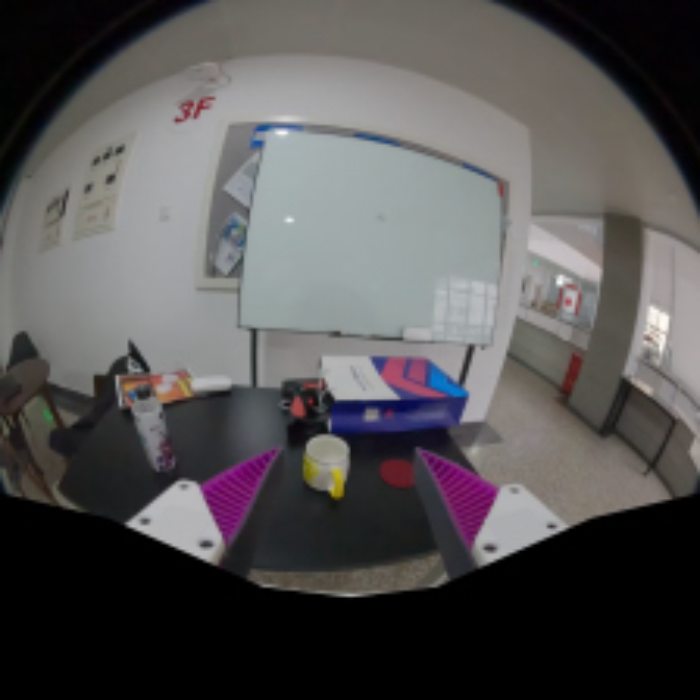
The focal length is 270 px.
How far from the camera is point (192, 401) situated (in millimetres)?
692

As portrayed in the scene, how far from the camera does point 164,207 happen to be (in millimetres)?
1152

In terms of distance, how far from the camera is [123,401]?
57.3 cm

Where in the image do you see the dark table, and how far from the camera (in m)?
(189, 470), 0.457 m

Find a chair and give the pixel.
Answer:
(32, 392)

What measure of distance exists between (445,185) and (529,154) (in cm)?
125.9

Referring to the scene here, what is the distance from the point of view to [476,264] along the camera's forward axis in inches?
46.35

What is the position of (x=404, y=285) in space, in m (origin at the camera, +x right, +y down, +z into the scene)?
(0.233, -0.271, 1.139)

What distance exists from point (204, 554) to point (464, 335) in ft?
4.397

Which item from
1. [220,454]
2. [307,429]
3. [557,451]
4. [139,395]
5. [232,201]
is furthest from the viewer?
[557,451]

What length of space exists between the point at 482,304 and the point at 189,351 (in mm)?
1699

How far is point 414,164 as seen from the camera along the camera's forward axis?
1.014 m

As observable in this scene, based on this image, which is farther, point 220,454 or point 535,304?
point 535,304

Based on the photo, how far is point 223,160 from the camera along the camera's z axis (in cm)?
111.5

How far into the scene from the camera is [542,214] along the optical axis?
3263 mm

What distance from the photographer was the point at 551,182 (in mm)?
2480

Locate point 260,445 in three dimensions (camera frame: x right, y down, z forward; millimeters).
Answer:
(-210, 226, 591)

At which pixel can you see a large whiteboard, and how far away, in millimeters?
(370, 235), 1065 millimeters

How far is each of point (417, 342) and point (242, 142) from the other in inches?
56.62

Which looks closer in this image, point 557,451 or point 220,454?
point 220,454
